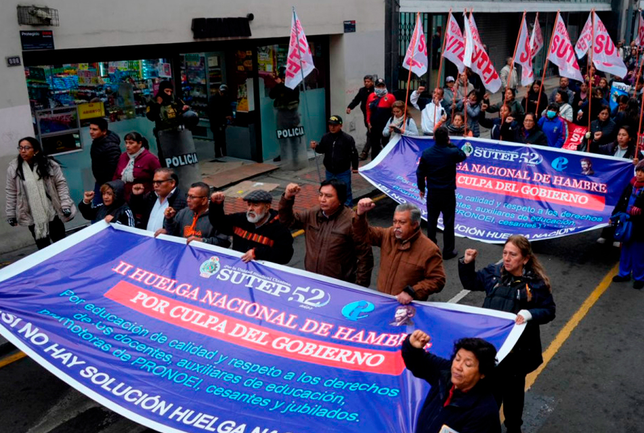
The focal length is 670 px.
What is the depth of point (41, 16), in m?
9.523
